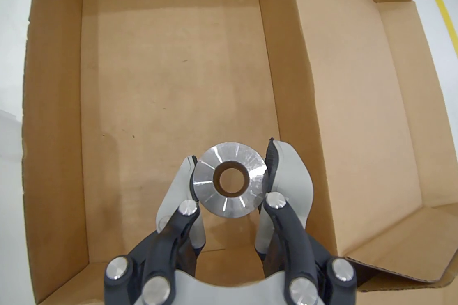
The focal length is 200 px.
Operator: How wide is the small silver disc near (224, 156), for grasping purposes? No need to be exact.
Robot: about 38 millimeters
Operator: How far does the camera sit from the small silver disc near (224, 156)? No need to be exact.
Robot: about 110 millimeters
